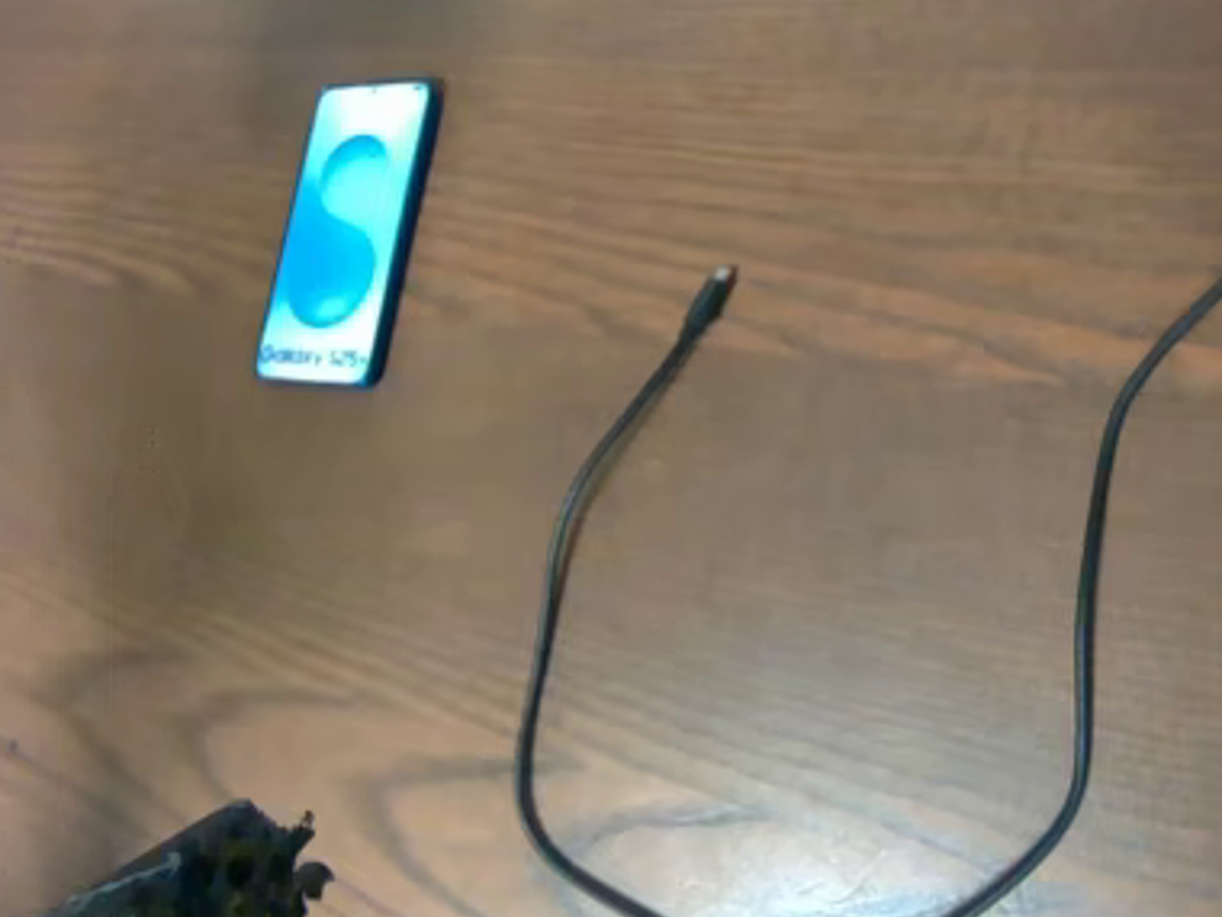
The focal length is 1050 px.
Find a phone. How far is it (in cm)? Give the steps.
Pixel: (361, 181)
Edge pixels: (315, 379), (385, 82)
Span in pixels = √((385 - 315)² + (379 - 82)²) = 305 px
Actual span ≈ 15.3 cm
Depth = focal length × actual span / span in pixels = 1050 × 15.3 / 305 = 52.7 cm
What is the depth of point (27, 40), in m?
0.639
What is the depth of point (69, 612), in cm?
53.5
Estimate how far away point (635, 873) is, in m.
0.406
